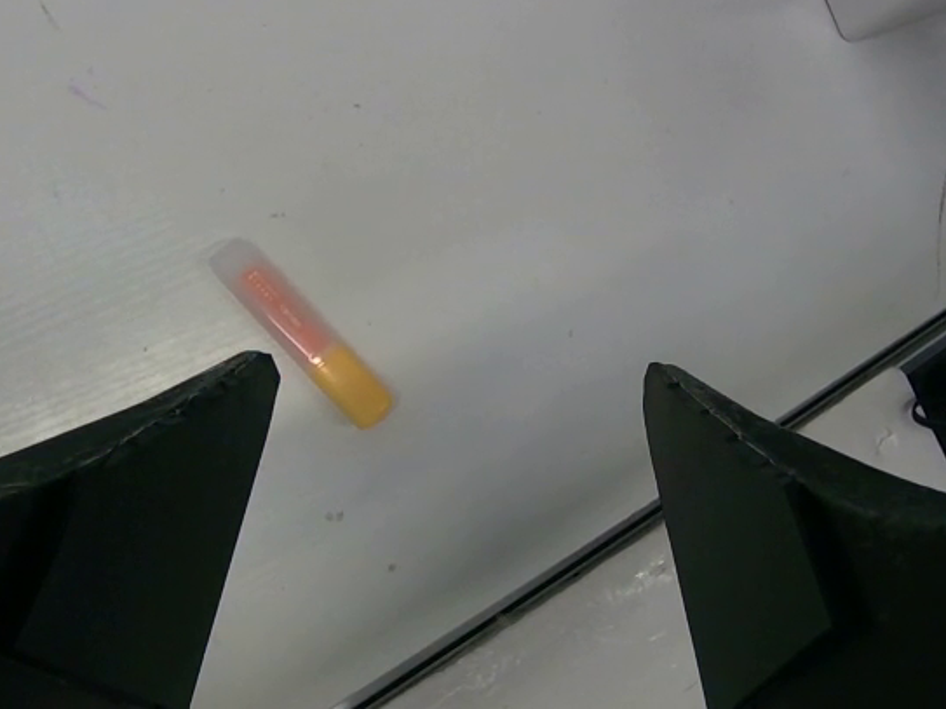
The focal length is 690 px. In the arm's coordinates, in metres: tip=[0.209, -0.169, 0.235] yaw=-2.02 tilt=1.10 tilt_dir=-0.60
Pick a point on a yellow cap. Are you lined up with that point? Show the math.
Yellow cap: at (349, 382)
Where the gripper would land if it went straight down: (352, 407)
Offset right in the picture ≈ -0.003 m
Offset up in the picture ≈ 0.013 m
Picture right, in the arm's axes = (cos(yaw), sin(yaw)) = (cos(-2.02), sin(-2.02)) = (-0.434, -0.901)
Picture up, in the arm's axes = (-sin(yaw), cos(yaw)) = (0.901, -0.434)
Move = offset right × picture right + offset up × picture up = -0.003 × (-0.434, -0.901) + 0.013 × (0.901, -0.434) = (0.013, -0.003) m
New position = tip + move = (0.209, -0.169) + (0.013, -0.003) = (0.222, -0.172) m
Distance to move = √(0.013² + (-0.003)²) = 0.013 m
Lined up (within 0.02 m)? 0.013 < 0.02, so yes
